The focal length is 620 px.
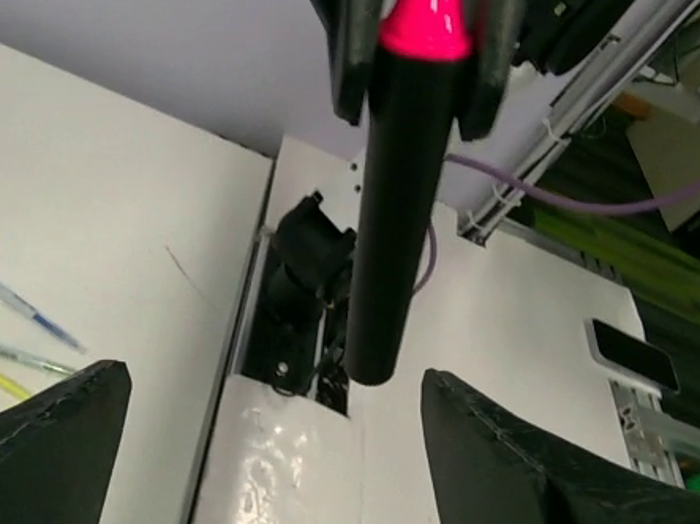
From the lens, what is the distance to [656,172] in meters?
3.578

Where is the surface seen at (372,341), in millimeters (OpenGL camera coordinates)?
(5, -18, -142)

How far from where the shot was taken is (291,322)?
629 mm

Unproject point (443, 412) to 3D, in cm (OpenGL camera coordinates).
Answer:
(1.9, -3.1, -12.8)

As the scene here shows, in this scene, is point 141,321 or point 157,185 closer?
point 141,321

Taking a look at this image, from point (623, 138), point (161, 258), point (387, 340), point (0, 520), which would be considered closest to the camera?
point (0, 520)

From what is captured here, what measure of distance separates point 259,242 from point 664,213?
3250 millimetres

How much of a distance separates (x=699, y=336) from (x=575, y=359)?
2.340 metres

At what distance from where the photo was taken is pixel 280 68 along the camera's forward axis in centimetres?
78.5

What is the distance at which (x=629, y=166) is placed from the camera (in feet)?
12.118

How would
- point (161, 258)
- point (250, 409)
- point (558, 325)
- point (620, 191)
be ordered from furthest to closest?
point (620, 191) > point (558, 325) > point (161, 258) > point (250, 409)

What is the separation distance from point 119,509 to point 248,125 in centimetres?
54.0

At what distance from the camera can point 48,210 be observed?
59.9 centimetres

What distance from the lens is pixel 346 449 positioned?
23.00 inches

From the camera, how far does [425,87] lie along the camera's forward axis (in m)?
0.107

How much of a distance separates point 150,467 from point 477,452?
1.457 ft

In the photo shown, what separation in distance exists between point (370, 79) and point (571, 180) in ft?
10.857

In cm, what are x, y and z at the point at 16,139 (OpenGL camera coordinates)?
(-35.5, 13.1, -64.1)

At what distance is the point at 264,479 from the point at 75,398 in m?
0.439

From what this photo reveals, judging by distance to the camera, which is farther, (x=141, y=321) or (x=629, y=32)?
(x=629, y=32)

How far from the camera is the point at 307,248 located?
1.814 feet

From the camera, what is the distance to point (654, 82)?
0.799 metres

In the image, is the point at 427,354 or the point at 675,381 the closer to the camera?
the point at 427,354
